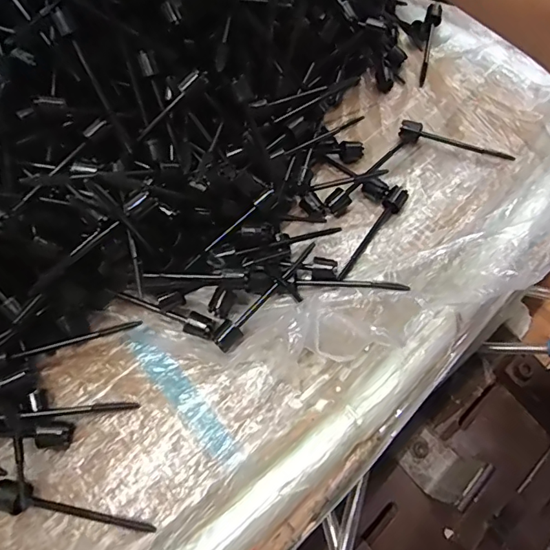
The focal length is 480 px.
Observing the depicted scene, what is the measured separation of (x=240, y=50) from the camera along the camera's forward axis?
31.7 centimetres

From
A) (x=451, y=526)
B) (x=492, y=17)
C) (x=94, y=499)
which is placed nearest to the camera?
(x=492, y=17)

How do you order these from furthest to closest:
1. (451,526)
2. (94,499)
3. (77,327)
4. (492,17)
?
(451,526)
(77,327)
(94,499)
(492,17)

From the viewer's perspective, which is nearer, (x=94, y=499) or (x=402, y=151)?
(x=94, y=499)

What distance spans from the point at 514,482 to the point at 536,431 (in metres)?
0.043

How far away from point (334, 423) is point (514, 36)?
21.3 cm

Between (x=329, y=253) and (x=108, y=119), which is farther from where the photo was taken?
(x=329, y=253)

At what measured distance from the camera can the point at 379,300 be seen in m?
0.282

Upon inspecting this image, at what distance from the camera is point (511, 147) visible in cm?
34.5

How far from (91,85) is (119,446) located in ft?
0.685

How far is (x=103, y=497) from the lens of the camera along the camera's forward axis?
270mm

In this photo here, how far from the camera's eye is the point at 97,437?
11.19 inches

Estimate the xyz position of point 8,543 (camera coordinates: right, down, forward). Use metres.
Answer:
(-0.132, 0.133, 0.261)

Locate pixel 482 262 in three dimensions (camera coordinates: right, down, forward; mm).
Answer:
(131, -9, 290)

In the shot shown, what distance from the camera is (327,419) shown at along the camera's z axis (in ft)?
0.860

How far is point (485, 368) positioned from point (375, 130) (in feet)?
0.679

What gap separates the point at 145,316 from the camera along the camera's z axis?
0.306 metres

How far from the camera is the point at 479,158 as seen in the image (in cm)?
34.5

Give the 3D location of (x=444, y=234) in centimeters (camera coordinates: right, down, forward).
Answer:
(11.9, -2.9, 32.2)

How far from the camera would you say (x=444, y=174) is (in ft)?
1.120

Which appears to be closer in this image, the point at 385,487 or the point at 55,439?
the point at 55,439

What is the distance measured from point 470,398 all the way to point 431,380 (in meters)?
0.107

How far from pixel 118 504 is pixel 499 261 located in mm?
256
